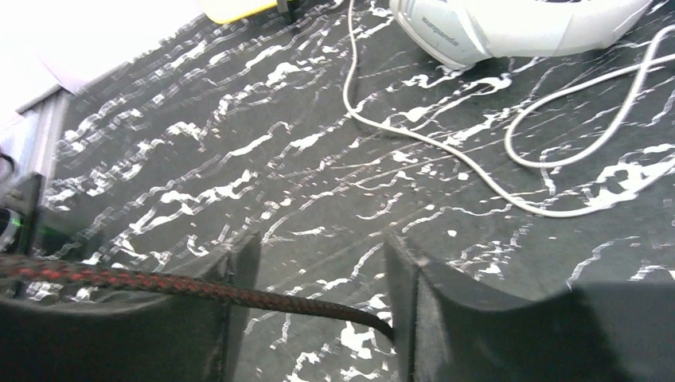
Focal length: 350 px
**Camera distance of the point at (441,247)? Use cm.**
24.9

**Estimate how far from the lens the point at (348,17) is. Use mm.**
428

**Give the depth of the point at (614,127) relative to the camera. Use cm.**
22.4

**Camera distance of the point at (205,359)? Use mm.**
85

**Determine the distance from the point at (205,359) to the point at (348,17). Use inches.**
17.1

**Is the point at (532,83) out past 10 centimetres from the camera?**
yes

